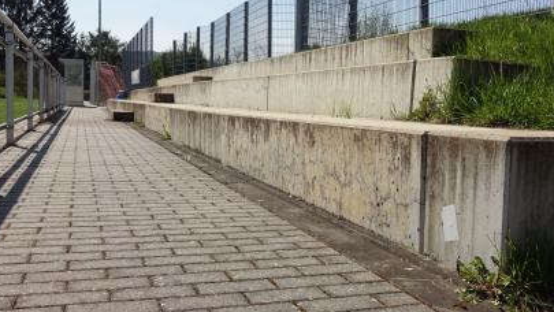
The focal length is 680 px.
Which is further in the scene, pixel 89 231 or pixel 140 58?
pixel 140 58

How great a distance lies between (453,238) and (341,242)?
0.90m

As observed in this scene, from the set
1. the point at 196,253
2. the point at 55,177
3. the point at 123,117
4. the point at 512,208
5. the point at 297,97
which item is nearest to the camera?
the point at 512,208

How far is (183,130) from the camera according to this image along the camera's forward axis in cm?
1119

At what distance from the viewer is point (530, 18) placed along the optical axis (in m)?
6.81

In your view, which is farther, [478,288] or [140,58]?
[140,58]

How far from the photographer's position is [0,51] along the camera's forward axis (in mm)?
9757

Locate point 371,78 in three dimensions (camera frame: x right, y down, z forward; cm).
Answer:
(94, -77, 666)

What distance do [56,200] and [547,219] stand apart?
408 centimetres

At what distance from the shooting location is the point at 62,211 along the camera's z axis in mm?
5231

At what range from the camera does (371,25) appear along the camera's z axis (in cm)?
975

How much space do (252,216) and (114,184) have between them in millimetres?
2244

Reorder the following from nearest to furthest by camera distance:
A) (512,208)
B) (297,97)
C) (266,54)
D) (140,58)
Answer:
(512,208) < (297,97) < (266,54) < (140,58)

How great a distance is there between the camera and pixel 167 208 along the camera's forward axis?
5.45m

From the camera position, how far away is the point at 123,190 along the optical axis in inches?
251

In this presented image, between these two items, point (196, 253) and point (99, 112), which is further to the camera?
point (99, 112)

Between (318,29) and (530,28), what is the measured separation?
19.4ft

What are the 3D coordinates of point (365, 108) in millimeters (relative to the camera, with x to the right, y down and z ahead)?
(892, -474, 6729)

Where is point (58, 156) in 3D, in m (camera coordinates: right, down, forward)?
(-2.93, 0.01, 9.34)

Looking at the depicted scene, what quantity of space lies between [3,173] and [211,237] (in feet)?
12.3

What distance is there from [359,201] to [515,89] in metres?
1.39

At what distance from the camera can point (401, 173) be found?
3.92m

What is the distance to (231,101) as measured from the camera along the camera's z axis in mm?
12620
